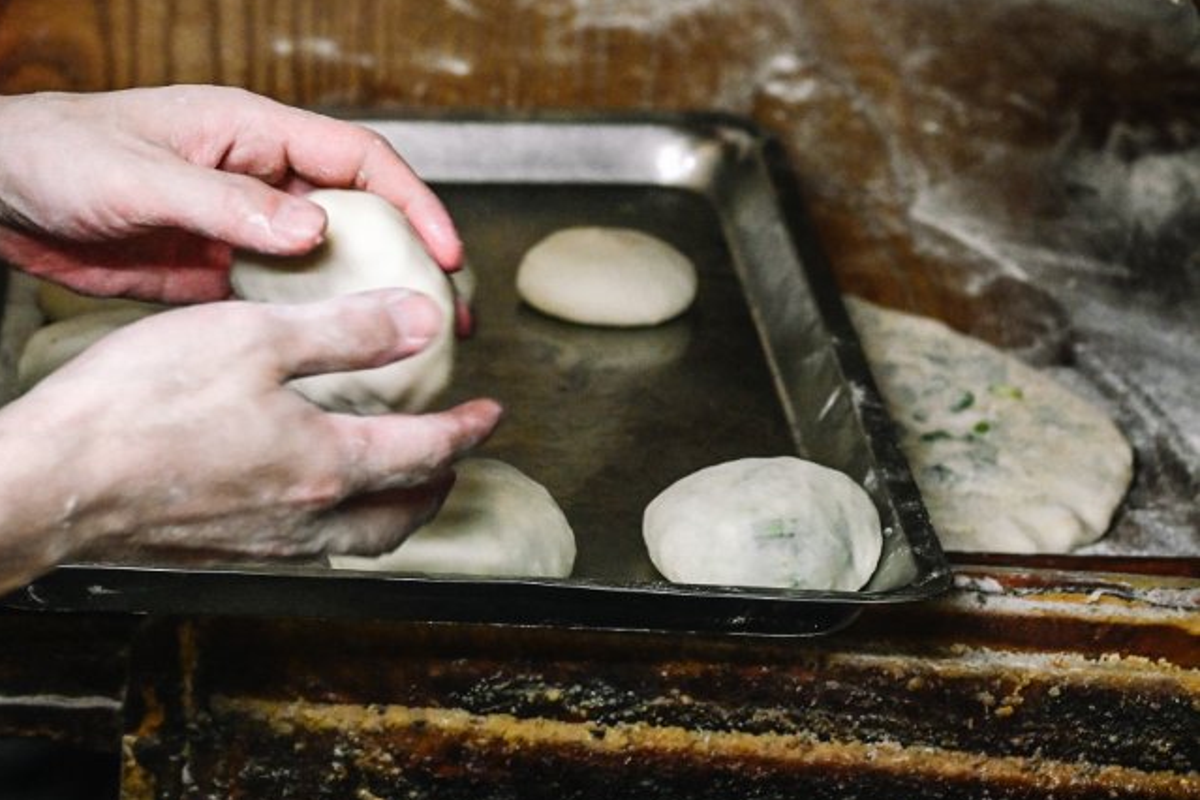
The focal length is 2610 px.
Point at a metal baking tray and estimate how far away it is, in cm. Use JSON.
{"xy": [573, 385], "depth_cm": 106.4}
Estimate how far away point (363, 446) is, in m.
0.829
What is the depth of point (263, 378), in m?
0.806
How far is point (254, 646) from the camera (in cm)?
96.1
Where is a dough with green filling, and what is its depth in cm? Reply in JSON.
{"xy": [994, 440], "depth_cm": 106.6}
